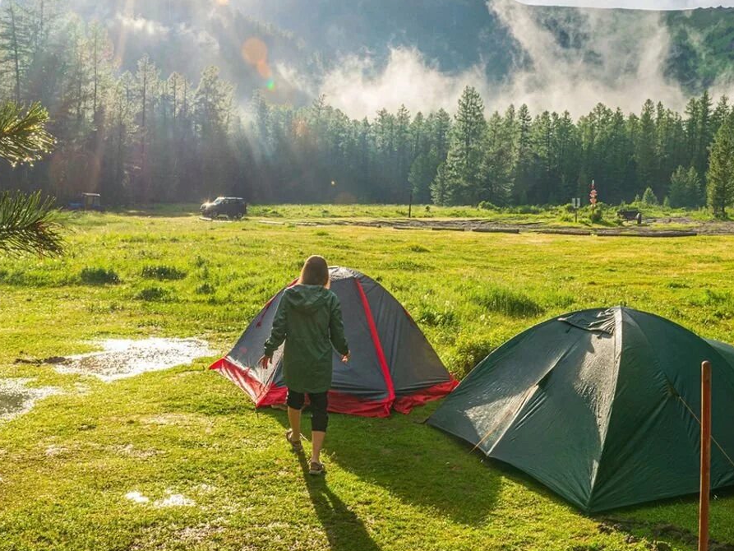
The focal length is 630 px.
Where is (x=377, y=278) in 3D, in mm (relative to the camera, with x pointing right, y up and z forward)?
(377, -97, 21393)

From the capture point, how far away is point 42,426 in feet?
30.2

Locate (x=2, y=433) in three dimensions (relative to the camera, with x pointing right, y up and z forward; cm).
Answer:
(-503, -218, 890)

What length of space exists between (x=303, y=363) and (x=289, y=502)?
1.67m

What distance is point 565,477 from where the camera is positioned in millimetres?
7275

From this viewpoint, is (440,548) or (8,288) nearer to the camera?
(440,548)

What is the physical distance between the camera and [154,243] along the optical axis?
30325mm

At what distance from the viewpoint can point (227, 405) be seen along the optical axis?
10.1 m

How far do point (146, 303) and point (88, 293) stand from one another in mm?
2522

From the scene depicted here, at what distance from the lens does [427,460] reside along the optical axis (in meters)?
8.26

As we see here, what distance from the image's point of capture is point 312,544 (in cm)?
621

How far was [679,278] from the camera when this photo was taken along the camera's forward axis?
23.3 metres

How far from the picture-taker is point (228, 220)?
56.6 m

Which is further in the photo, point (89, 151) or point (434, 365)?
point (89, 151)

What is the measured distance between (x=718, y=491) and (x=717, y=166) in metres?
75.5

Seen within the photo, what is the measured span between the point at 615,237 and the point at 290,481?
37.7 m

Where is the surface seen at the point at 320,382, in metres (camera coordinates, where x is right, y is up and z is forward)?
(-0.57, -1.34, 7.93)

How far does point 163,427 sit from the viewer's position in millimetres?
9226

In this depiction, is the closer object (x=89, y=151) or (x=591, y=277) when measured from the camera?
(x=591, y=277)

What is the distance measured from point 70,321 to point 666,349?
45.4ft

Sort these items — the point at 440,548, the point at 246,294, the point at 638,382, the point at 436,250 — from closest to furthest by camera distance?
the point at 440,548 → the point at 638,382 → the point at 246,294 → the point at 436,250

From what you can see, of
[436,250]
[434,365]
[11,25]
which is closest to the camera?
[434,365]

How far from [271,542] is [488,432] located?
3.36 metres
